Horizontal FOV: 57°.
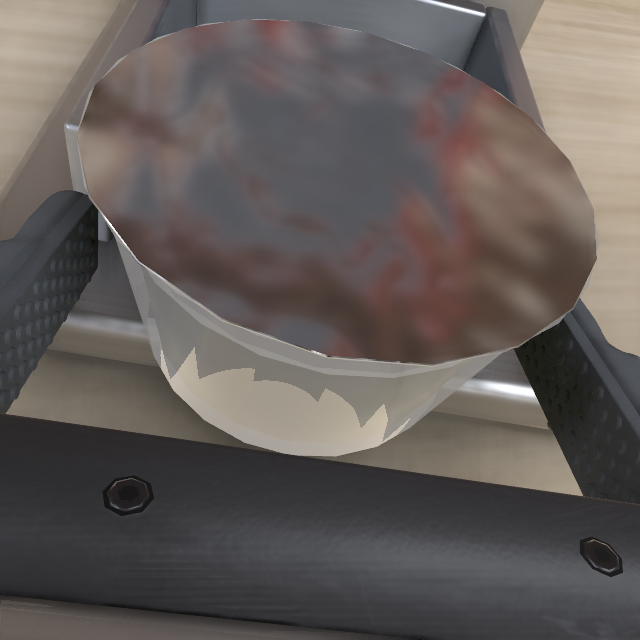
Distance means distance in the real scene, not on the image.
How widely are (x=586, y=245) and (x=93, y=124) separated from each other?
0.105 m

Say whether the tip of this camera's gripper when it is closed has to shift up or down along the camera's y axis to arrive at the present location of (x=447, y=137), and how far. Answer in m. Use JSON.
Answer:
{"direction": "up", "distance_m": 0.032}

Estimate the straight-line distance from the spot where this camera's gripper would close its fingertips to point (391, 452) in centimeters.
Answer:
6.1

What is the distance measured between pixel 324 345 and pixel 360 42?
0.105 meters

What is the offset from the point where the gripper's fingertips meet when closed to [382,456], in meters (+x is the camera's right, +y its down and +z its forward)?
(0.019, 0.053, 0.023)

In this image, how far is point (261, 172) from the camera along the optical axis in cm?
11.9

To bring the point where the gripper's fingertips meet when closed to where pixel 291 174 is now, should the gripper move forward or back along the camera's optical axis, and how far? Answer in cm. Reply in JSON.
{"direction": "back", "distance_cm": 3.2}

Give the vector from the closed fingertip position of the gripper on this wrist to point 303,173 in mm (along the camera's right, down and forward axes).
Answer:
(-3, -18, -31)

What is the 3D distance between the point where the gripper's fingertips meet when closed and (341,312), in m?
0.053

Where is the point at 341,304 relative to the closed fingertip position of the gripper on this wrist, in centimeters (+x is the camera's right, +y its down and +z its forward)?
(0.4, 0.9, -5.1)

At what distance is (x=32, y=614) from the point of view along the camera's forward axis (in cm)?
4.7

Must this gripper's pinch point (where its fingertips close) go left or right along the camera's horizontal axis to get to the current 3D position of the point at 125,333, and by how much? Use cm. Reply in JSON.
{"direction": "left", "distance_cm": 5.4}

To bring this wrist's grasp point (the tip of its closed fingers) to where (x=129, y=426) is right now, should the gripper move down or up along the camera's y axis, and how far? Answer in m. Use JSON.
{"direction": "down", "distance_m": 0.042}

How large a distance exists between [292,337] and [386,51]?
0.104 meters

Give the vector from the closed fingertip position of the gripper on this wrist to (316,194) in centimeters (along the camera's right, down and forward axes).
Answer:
(-0.1, -1.3, -3.4)

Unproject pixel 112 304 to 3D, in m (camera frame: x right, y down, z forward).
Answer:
(-0.058, -0.004, 0.165)

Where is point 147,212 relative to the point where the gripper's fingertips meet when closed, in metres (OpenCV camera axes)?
(-0.031, -0.007, -0.047)

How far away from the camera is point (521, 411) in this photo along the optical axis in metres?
0.182

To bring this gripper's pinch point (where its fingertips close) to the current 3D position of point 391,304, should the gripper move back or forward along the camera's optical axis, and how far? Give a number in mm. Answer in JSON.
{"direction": "back", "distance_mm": 48}

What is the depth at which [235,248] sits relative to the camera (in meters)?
0.105
